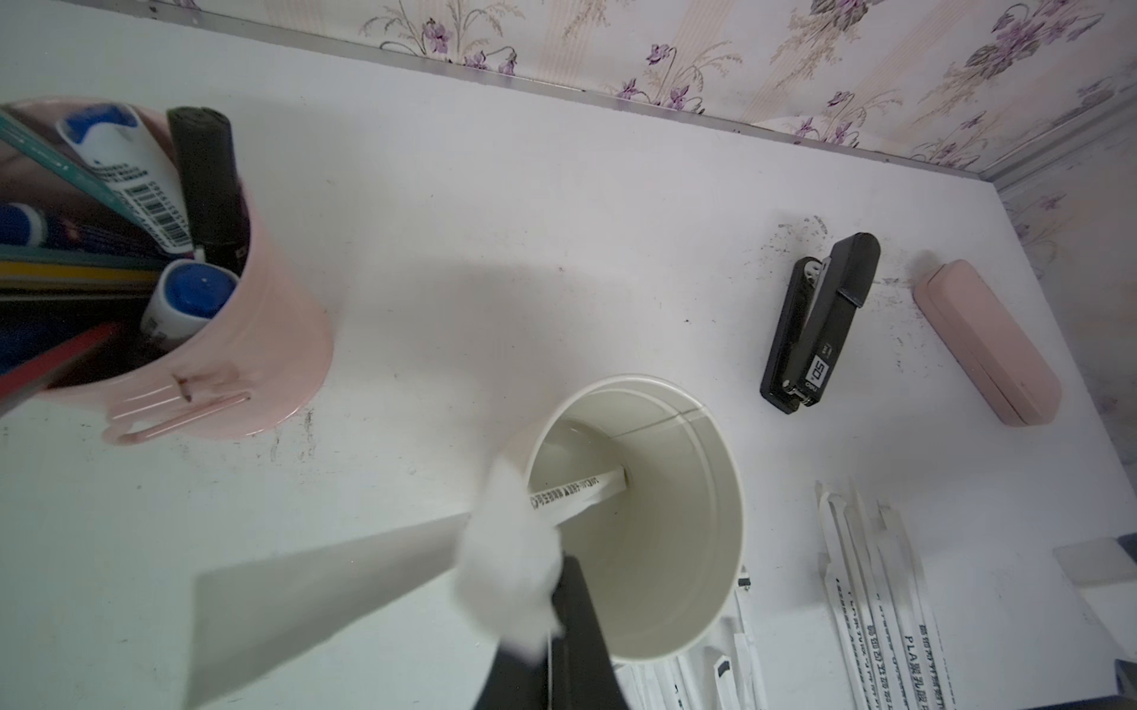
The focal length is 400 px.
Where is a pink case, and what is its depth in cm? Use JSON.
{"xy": [985, 350], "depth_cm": 38.9}
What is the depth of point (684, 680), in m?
0.243
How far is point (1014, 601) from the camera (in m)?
0.343
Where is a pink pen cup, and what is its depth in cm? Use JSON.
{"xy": [270, 338], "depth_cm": 15.9}
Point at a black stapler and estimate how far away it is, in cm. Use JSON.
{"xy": [818, 320], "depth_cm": 31.2}
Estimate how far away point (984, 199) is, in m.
0.527
